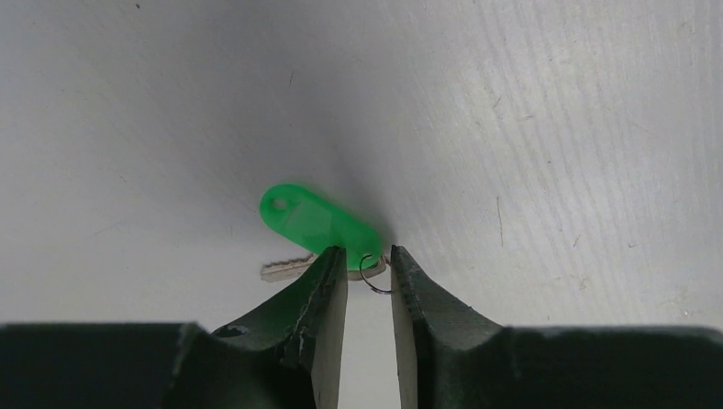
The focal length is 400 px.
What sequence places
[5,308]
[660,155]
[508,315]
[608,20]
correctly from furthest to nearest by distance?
1. [5,308]
2. [508,315]
3. [660,155]
4. [608,20]

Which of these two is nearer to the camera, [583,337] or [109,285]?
[583,337]

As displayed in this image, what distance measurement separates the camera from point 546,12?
0.324ft

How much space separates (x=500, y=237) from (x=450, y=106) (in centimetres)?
5.7

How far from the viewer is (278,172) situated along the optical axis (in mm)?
138

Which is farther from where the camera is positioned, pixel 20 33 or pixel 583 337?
pixel 20 33

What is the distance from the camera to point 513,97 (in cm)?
11.4

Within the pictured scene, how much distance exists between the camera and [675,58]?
0.336 ft

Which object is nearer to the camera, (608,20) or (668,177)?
(608,20)

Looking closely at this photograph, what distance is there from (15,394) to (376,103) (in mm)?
103

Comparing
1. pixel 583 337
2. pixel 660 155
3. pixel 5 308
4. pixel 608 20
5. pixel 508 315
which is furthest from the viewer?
pixel 5 308

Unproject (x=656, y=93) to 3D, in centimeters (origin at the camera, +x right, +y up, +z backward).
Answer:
(8.3, 3.1, -10.9)

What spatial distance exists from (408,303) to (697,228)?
12.0cm

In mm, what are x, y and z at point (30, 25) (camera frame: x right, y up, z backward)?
(-93, 51, -113)

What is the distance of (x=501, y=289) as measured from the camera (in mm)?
166

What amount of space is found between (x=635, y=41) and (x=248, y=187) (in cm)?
12.5

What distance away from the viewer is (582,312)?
0.171m

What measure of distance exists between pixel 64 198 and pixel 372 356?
15.4cm

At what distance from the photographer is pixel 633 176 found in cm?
12.6

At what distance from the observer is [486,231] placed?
0.146m

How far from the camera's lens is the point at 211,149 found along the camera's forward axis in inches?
5.29

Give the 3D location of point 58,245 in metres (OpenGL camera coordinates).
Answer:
(-0.130, -0.018, -0.172)
